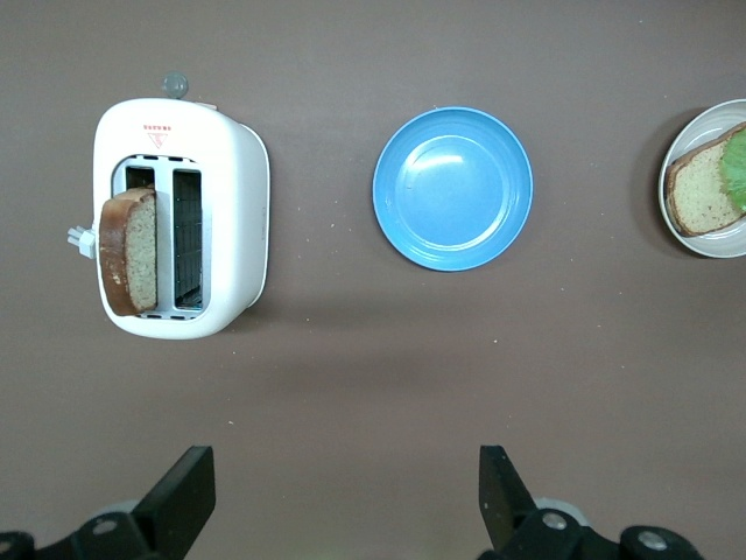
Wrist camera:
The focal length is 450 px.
From the lens, the bread located at column 128, row 215 is about 36 cm away.
You point straight at the bread located at column 128, row 215 after moving 19 cm to the left and 10 cm up.
I can touch the toaster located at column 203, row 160 with my fingertips by moving 15 cm to the left, 15 cm up and 25 cm forward.
